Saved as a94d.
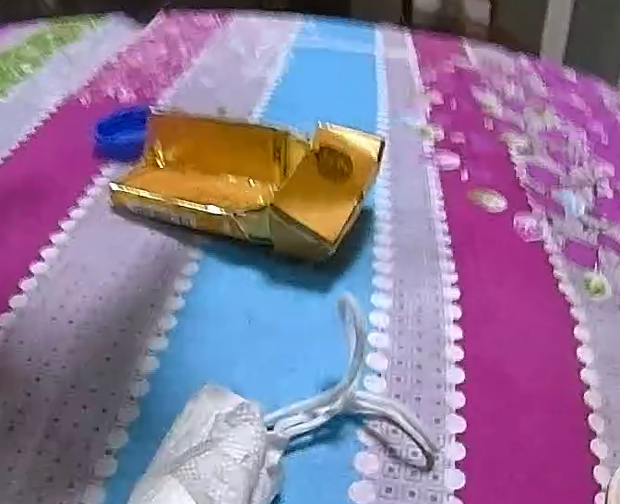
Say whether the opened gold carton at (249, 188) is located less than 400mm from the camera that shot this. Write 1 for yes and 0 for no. 1
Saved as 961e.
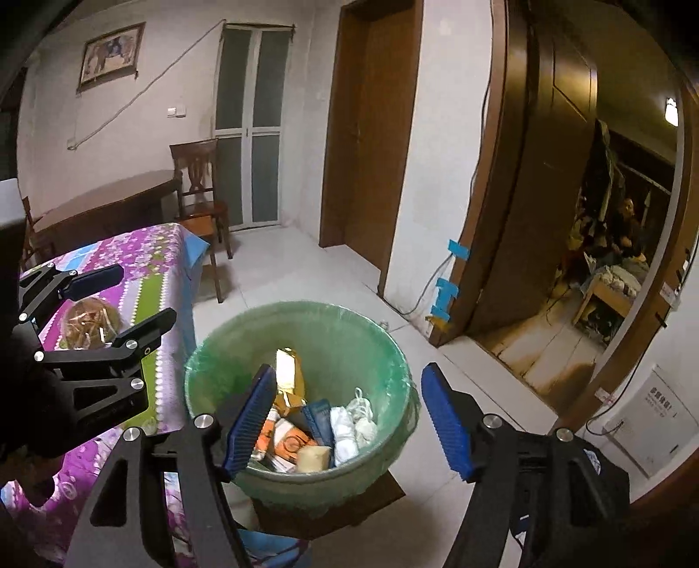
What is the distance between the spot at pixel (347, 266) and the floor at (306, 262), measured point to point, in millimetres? distance from the spot at pixel (347, 266) to the floor at (306, 262) is roughly 318mm
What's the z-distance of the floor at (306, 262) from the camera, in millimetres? Along the camera's viewing axis, the floor at (306, 262) is 2022mm out.
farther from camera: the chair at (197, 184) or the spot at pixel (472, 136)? Out of the chair at (197, 184) and the spot at pixel (472, 136), the one further from the camera is the chair at (197, 184).
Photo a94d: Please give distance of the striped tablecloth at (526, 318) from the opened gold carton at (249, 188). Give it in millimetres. The 3D distance between the striped tablecloth at (526, 318) and the opened gold carton at (249, 188) comes to 111mm.
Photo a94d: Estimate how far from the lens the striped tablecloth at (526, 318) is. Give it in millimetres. The striped tablecloth at (526, 318) is at a depth of 193mm.
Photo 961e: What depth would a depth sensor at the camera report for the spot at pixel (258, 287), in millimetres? The camera sees the spot at pixel (258, 287) at a depth of 1689mm.
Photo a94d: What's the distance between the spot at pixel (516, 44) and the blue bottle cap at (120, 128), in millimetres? The straight-line distance between the spot at pixel (516, 44) and the blue bottle cap at (120, 128) is 1856mm.
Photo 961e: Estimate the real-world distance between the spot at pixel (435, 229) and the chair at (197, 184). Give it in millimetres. The distance separating the spot at pixel (435, 229) and the chair at (197, 184) is roughly 1937mm.
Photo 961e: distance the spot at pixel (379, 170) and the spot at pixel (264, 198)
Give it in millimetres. The segment joining the spot at pixel (379, 170) and the spot at pixel (264, 198) has a length of 1262mm.
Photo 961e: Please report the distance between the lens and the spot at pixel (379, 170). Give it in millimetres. In camera coordinates, the spot at pixel (379, 170) has a depth of 1719mm.
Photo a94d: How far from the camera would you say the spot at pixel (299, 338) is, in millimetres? Relative to the camera, the spot at pixel (299, 338) sits at a depth of 173mm.
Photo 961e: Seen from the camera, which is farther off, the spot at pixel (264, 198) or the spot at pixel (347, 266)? Looking at the spot at pixel (264, 198) and the spot at pixel (347, 266), the one further back is the spot at pixel (264, 198).
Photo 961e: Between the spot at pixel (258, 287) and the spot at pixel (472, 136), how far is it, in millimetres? Between the spot at pixel (472, 136) and the spot at pixel (258, 287), the distance is 1493mm.
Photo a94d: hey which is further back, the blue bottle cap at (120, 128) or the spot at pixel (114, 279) Looking at the blue bottle cap at (120, 128) and the spot at pixel (114, 279), the one further back is the blue bottle cap at (120, 128).
